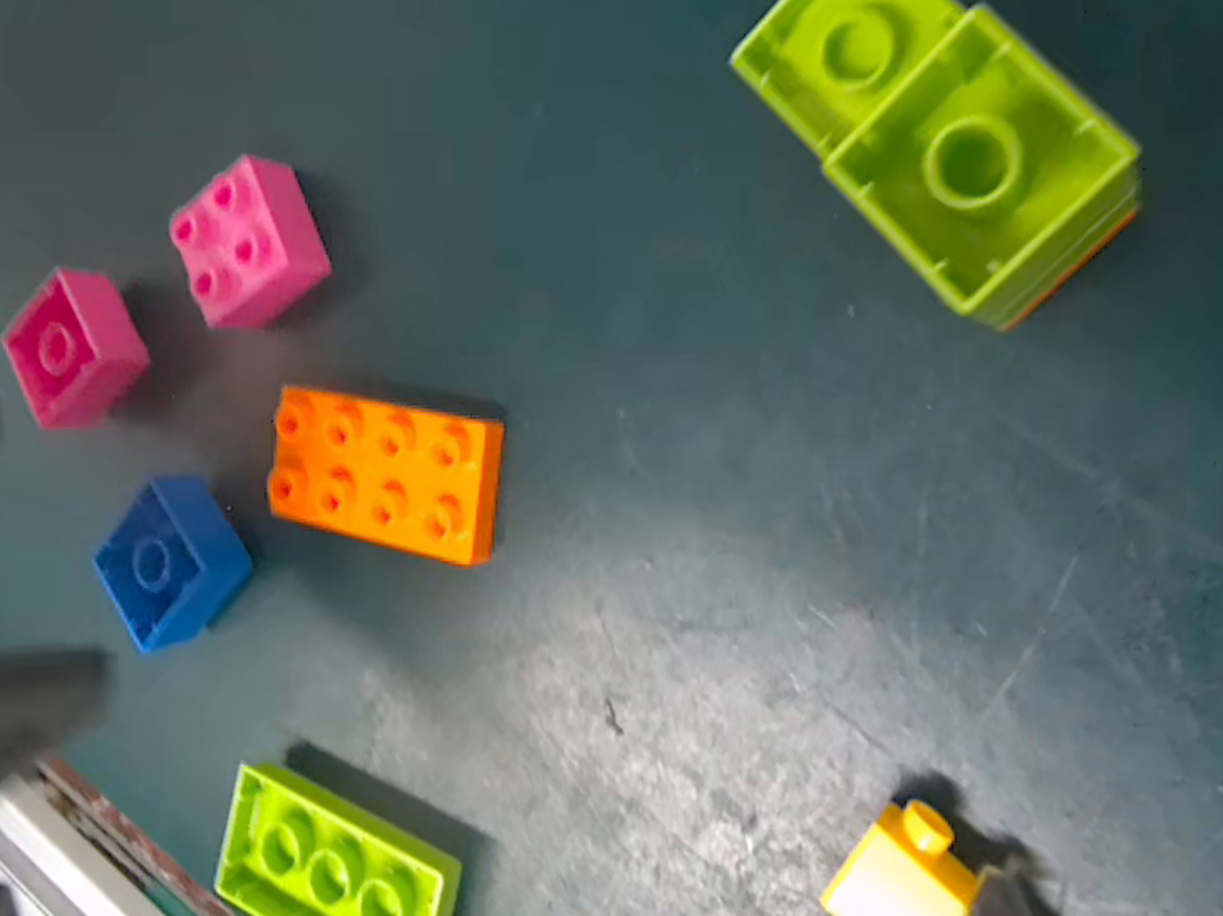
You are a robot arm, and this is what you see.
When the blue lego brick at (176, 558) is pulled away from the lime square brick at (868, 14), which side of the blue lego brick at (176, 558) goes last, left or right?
right

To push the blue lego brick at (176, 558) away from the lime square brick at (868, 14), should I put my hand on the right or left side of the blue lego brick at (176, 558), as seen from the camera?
right

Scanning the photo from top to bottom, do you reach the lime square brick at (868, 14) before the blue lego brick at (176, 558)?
yes

